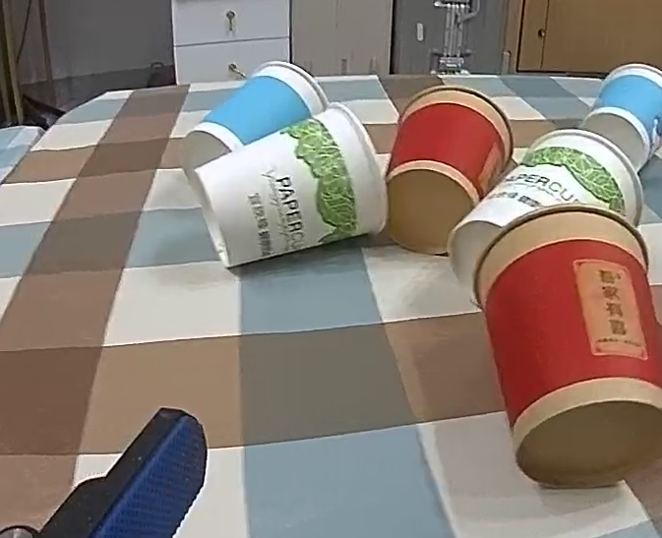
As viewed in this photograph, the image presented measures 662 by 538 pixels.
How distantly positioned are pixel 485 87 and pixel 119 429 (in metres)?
0.498

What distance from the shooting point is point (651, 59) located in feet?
8.028

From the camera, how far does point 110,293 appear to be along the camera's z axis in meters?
0.303

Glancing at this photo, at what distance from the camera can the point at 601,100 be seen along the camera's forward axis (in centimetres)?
39.6

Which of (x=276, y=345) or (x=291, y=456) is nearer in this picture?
(x=291, y=456)

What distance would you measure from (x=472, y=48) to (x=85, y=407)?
176.0cm

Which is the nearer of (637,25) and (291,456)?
(291,456)

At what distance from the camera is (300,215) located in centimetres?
29.6

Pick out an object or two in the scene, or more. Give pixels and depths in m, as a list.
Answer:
- red cup (579, 356): 0.170 m

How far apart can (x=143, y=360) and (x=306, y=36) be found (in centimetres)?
160.7

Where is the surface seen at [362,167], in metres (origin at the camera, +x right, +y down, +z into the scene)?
(0.015, -0.050, 0.297)

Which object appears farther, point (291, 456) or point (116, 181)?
point (116, 181)

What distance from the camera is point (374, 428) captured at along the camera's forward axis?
223mm

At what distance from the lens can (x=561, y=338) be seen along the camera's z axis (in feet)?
0.586

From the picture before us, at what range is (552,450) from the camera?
0.175 metres

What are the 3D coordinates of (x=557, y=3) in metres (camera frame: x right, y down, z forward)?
(0.915, -1.127, 2.246)

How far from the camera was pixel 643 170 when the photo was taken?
41.3 cm

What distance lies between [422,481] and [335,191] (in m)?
0.150
